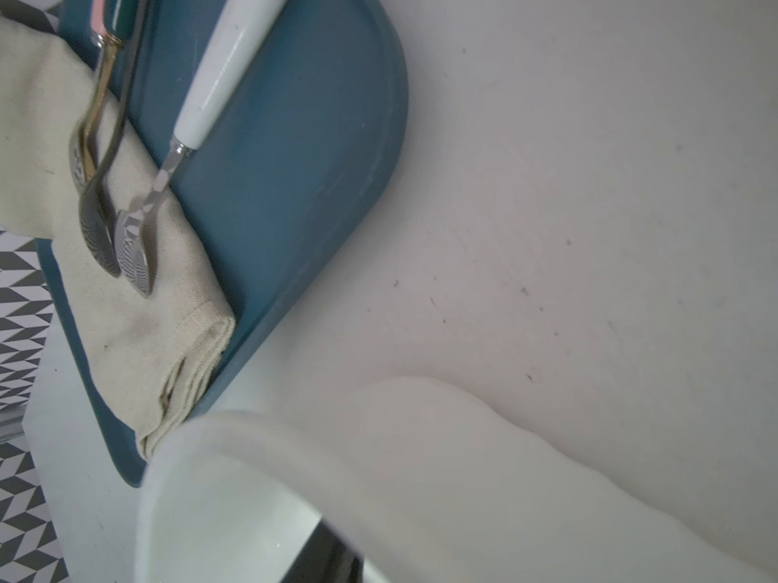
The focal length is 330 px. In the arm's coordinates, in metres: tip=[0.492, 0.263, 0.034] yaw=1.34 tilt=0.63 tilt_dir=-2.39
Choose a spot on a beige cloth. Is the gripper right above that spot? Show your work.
Beige cloth: at (3, 83)
Where the gripper would land: (431, 454)
Gap right in the picture: about -0.238 m
Gap up in the picture: about 0.147 m
Picture right, in the arm's axes = (cos(yaw), sin(yaw)) = (cos(1.34), sin(1.34)) = (0.229, 0.973)
Picture up, in the arm's axes = (-sin(yaw), cos(yaw)) = (-0.973, 0.229)
Move = gap right * picture right + gap up * picture up = -0.238 * (0.229, 0.973) + 0.147 * (-0.973, 0.229) = (-0.198, -0.198) m
Target = tip + move = (0.492, 0.263) + (-0.198, -0.198) = (0.294, 0.065) m
Distance to move = sqrt((-0.198)^2 + (-0.198)^2) = 0.280 m
Lined up (within 0.02 m)? 0.280 >= 0.02, so no
